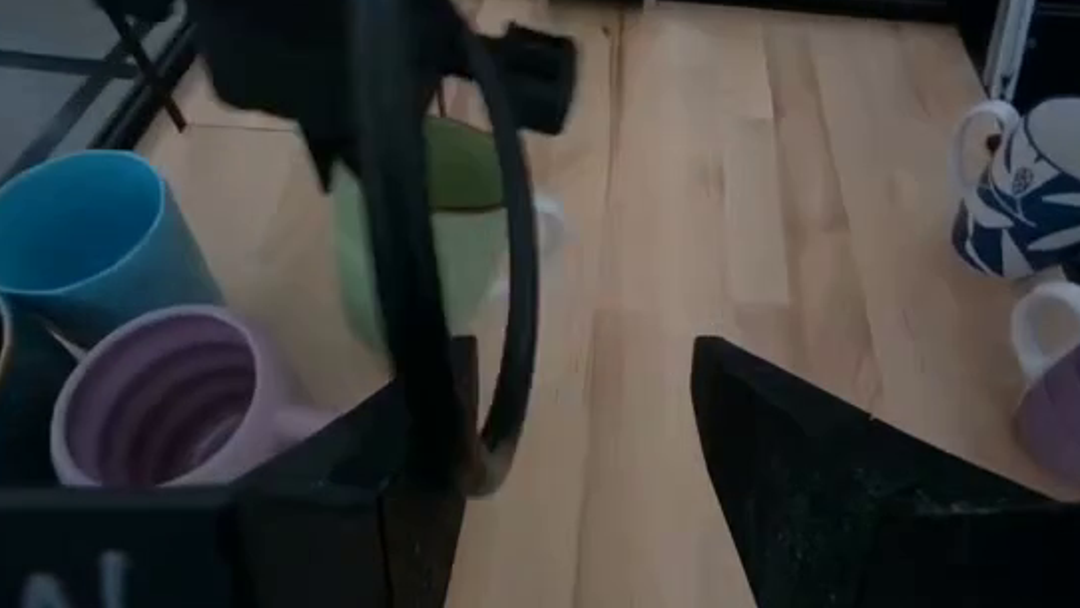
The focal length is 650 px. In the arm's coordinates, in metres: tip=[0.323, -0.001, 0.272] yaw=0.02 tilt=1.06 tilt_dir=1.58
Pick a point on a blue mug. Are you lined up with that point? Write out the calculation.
Blue mug: pixel (1079, 166)
Where the gripper would land if lowered vertically: below the picture
Offset right in the picture ≈ 0.319 m
Offset up in the picture ≈ 0.234 m
Picture right, in the arm's axes = (cos(yaw), sin(yaw)) = (cos(0.02), sin(0.02)) = (1.000, 0.020)
Picture up, in the arm's axes = (-sin(yaw), cos(yaw)) = (-0.020, 1.000)
Move = offset right × picture right + offset up × picture up = 0.319 × (1.000, 0.020) + 0.234 × (-0.020, 1.000) = (0.314, 0.240) m
New position = tip + move = (0.323, -0.001) + (0.314, 0.240) = (0.637, 0.239) m
Length of the move = √(0.314² + 0.240²) = 0.395 m
Lined up (within 0.02 m)? 0.395 ≥ 0.02, so no
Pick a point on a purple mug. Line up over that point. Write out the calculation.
Purple mug: pixel (176, 411)
Where the gripper would land if lowered vertically: below the picture
Offset right in the picture ≈ -0.168 m
Offset up in the picture ≈ 0.076 m
Picture right, in the arm's axes = (cos(yaw), sin(yaw)) = (cos(0.02), sin(0.02)) = (1.000, 0.020)
Picture up, in the arm's axes = (-sin(yaw), cos(yaw)) = (-0.020, 1.000)
Move = offset right × picture right + offset up × picture up = -0.168 × (1.000, 0.020) + 0.076 × (-0.020, 1.000) = (-0.170, 0.073) m
New position = tip + move = (0.323, -0.001) + (-0.170, 0.073) = (0.153, 0.072) m
Length of the move = √((-0.170)² + 0.073²) = 0.185 m
Lined up before the move (within 0.02 m)? 0.185 ≥ 0.02, so no
